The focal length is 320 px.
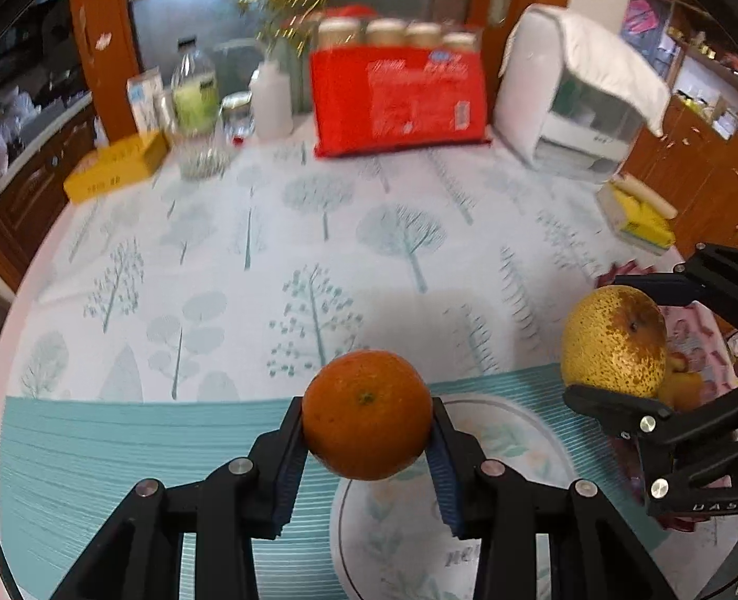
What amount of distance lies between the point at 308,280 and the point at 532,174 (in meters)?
0.413

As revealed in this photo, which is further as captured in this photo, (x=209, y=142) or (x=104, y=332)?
(x=209, y=142)

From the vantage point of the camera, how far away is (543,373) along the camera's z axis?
0.257m

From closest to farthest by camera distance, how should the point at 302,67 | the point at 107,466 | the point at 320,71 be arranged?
the point at 107,466 < the point at 320,71 < the point at 302,67

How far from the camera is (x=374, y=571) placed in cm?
16.0

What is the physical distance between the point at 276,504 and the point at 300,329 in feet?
0.677

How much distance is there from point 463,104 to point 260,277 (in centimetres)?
39.3

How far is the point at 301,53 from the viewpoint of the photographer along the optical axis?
38.8cm

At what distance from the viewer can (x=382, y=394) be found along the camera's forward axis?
95 mm

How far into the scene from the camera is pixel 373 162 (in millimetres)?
422

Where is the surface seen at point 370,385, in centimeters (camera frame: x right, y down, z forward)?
(0.1, 2.6, 9.6)

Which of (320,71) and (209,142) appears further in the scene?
(209,142)

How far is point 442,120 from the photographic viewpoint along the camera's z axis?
16.43 inches

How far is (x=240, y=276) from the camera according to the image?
0.292 m

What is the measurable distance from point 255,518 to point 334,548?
161mm

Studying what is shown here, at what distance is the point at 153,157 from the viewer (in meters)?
0.396

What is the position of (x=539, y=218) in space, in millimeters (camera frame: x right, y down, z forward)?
(232, -114, 387)

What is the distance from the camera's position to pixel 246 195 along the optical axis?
0.365m

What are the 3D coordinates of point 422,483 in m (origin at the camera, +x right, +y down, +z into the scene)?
(0.039, 0.129, 0.200)

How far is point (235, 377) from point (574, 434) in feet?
0.961

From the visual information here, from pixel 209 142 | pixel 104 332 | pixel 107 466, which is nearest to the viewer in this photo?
pixel 107 466

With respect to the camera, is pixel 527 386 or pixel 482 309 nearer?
pixel 527 386

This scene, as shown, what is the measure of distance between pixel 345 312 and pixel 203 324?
0.128 metres
